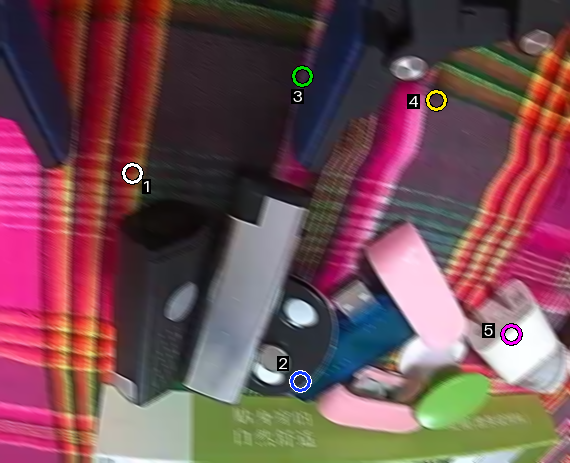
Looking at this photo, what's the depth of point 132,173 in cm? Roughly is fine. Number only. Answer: 13
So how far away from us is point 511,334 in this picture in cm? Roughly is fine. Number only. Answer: 17
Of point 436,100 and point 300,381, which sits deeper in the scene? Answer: point 300,381
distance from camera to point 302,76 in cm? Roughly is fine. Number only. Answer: 12
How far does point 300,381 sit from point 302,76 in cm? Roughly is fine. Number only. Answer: 10
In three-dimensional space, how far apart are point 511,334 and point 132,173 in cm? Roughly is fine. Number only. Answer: 15
